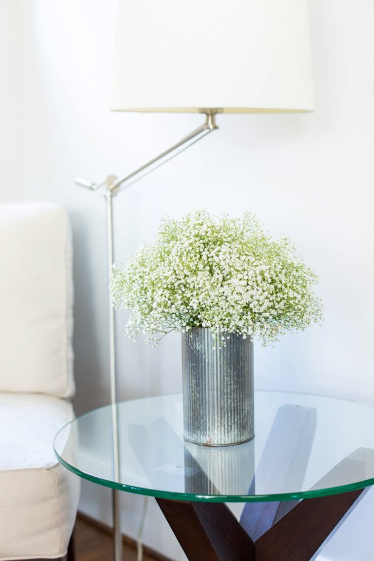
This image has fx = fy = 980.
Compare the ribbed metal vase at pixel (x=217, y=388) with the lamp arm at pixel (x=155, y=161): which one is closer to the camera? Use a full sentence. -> Comparing how far the ribbed metal vase at pixel (x=217, y=388) and the lamp arm at pixel (x=155, y=161) are from the camera, the nearer is the ribbed metal vase.
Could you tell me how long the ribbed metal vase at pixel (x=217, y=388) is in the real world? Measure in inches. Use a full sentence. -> At full length, the ribbed metal vase at pixel (x=217, y=388) measures close to 7.1in.
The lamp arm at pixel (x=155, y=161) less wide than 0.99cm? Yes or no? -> No.
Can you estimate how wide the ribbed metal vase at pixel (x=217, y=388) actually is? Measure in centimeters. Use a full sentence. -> The real width of the ribbed metal vase at pixel (x=217, y=388) is roughly 10.8cm.
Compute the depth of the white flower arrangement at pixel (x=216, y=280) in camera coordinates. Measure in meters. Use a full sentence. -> The camera is separated from the white flower arrangement at pixel (x=216, y=280) by 1.470m.
